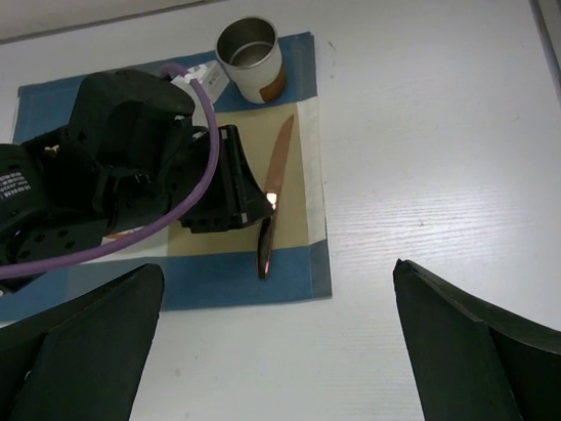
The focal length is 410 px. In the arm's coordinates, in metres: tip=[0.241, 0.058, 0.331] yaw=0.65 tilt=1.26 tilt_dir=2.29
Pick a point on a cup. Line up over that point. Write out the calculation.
Cup: pixel (247, 49)
Going straight down, the gripper lands at: (343, 341)
Gap right in the image ≈ -0.101 m
Gap up in the image ≈ 0.362 m
Image right, in the arm's axes = (cos(yaw), sin(yaw)) = (cos(0.65), sin(0.65)) = (0.796, 0.605)
Image up, in the arm's axes = (-sin(yaw), cos(yaw)) = (-0.605, 0.796)
Move = gap right × image right + gap up × image up = -0.101 × (0.796, 0.605) + 0.362 × (-0.605, 0.796) = (-0.299, 0.227) m
Target = tip + move = (0.241, 0.058) + (-0.299, 0.227) = (-0.058, 0.285) m
Distance to move = √((-0.299)² + 0.227²) = 0.375 m
Lined up already (within 0.02 m)? 0.375 ≥ 0.02, so no
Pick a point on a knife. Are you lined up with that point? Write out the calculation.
Knife: pixel (282, 149)
Going straight down, the gripper lands at: (343, 341)
Gap right in the image ≈ -0.064 m
Gap up in the image ≈ 0.235 m
Image right, in the arm's axes = (cos(yaw), sin(yaw)) = (cos(0.65), sin(0.65)) = (0.796, 0.605)
Image up, in the arm's axes = (-sin(yaw), cos(yaw)) = (-0.605, 0.796)
Move = gap right × image right + gap up × image up = -0.064 × (0.796, 0.605) + 0.235 × (-0.605, 0.796) = (-0.193, 0.148) m
Target = tip + move = (0.241, 0.058) + (-0.193, 0.148) = (0.048, 0.206) m
Distance to move = √((-0.193)² + 0.148²) = 0.243 m
Lined up (within 0.02 m)? 0.243 ≥ 0.02, so no
